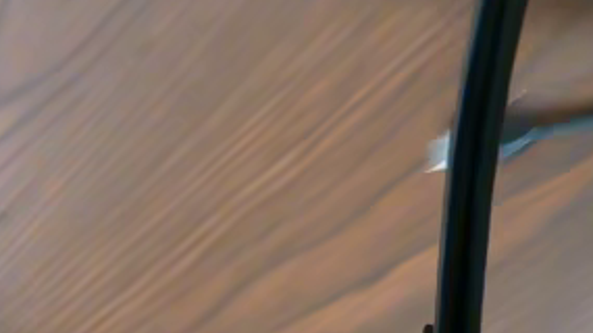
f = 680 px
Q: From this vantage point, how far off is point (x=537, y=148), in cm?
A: Around 23.0 centimetres
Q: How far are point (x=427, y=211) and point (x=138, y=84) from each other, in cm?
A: Around 17.2 centimetres
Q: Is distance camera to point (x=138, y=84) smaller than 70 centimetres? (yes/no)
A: Yes
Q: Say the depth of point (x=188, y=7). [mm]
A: Around 337 millimetres
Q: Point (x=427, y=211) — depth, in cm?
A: Around 25.7 centimetres
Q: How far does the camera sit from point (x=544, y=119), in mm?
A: Around 229 millimetres
